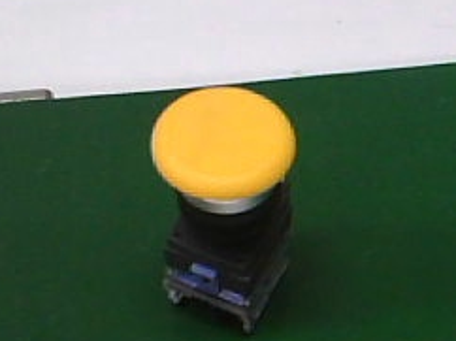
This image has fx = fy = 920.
### please estimate depth for the yellow button @ (x=225, y=146)
(Unit: m) Leave out the unit.
0.238

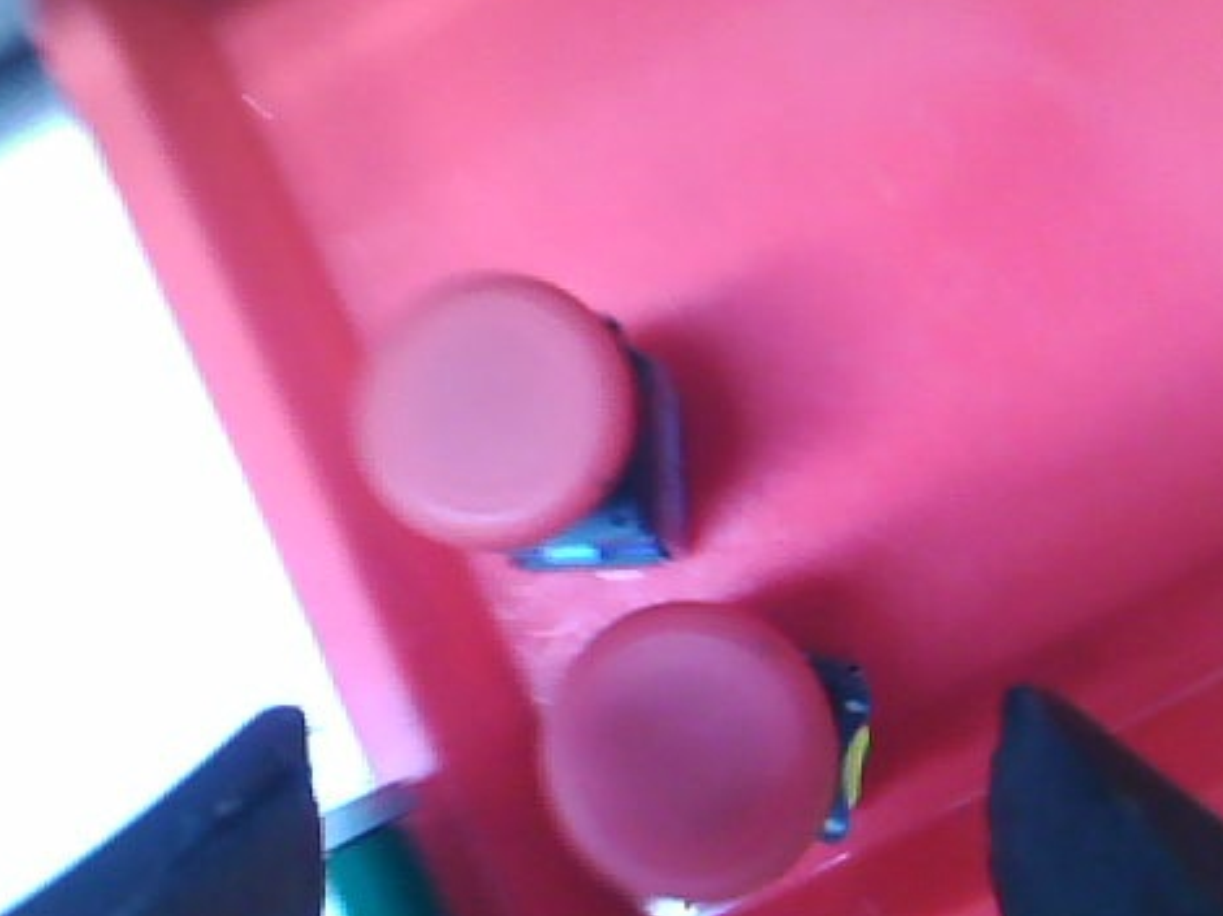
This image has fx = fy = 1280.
### please estimate depth for the red button @ (x=690, y=742)
(Unit: m) Leave out the unit.
0.162

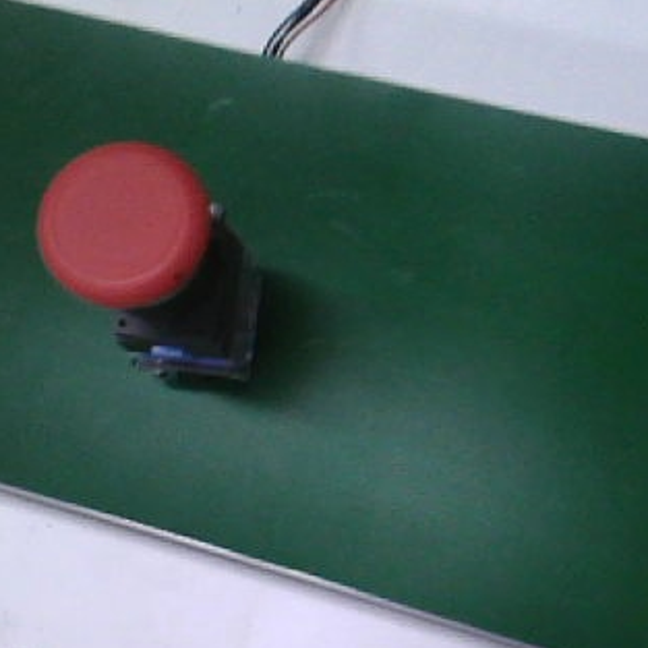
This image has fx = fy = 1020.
### please estimate depth for the red button
(Unit: m) Leave out the unit.
0.212

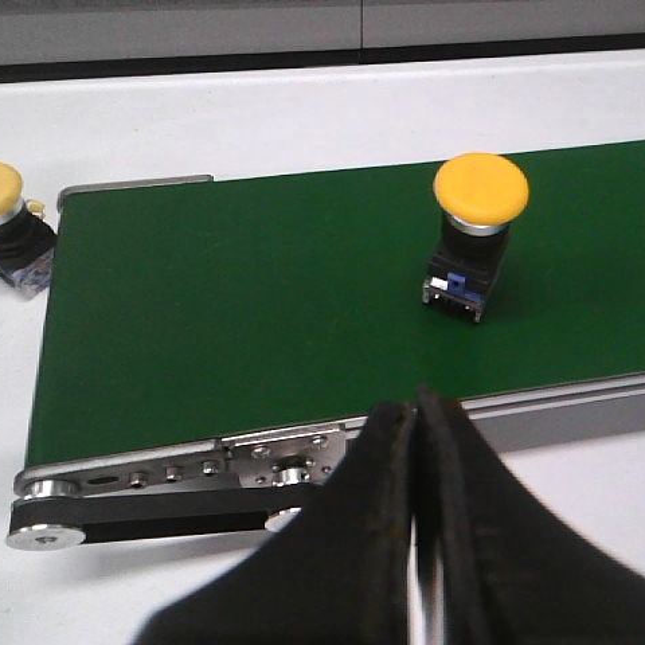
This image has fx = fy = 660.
### please estimate depth for the yellow button @ (x=481, y=187)
(Unit: m) Leave out the unit.
0.256

